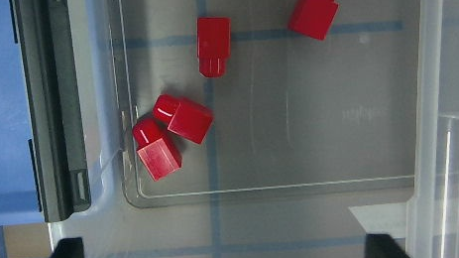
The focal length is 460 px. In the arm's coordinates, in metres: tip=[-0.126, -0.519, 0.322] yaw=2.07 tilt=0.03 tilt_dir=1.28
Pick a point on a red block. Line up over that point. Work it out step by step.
Red block: pixel (188, 118)
Spot straight below the gripper: (194, 96)
Gap right in the picture ≈ -0.007 m
Gap up in the picture ≈ -0.015 m
Picture right, in the arm's axes = (cos(yaw), sin(yaw)) = (cos(2.07), sin(2.07)) = (-0.479, 0.878)
Picture up, in the arm's axes = (-sin(yaw), cos(yaw)) = (-0.878, -0.479)
Move = gap right × picture right + gap up × picture up = -0.007 × (-0.479, 0.878) + (-0.015) × (-0.878, -0.479) = (0.017, 0.001) m
Goal = tip + move = (-0.126, -0.519) + (0.017, 0.001) = (-0.109, -0.518) m
Distance to move = √(0.017² + 0.001²) = 0.017 m
Lined up to begin with (within 0.02 m)? 0.017 < 0.02, so yes
